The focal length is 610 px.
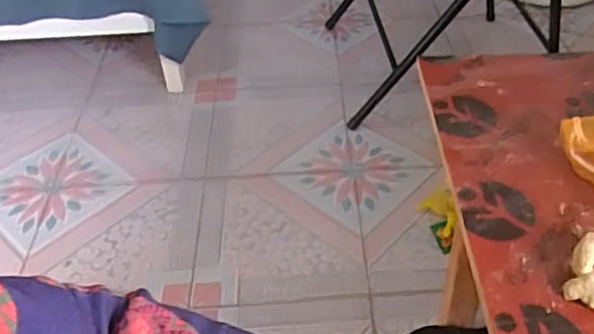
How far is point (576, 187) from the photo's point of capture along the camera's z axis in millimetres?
566

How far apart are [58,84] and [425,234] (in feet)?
3.141

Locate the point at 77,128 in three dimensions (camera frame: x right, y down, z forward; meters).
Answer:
(-0.488, -0.088, 1.408)

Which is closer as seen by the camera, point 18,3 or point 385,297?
point 385,297

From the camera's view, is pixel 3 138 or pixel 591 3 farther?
pixel 591 3

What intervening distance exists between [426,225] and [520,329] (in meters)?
0.708

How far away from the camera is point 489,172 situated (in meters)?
0.585

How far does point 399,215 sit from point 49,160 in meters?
0.750

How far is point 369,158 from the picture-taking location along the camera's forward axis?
1.322 m

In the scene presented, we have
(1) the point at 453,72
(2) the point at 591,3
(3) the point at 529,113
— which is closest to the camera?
(3) the point at 529,113

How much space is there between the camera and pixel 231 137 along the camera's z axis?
4.447 ft

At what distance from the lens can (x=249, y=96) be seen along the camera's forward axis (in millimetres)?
1510

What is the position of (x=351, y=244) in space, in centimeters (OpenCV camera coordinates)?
(10.5, 14.7, 115.8)

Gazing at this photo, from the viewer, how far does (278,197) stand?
4.077 ft

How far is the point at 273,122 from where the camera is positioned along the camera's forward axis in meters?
1.439

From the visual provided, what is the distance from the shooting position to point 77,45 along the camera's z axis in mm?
1622

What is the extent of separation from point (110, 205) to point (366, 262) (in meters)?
0.542

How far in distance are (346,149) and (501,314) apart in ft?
2.904

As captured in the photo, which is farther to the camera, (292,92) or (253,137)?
(292,92)

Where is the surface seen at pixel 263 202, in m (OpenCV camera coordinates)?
(-0.065, 0.070, 1.242)

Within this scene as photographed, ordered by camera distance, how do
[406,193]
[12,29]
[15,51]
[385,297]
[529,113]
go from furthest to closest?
1. [15,51]
2. [12,29]
3. [406,193]
4. [385,297]
5. [529,113]

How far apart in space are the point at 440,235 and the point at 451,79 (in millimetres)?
473

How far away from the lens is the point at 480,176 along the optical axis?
579 mm
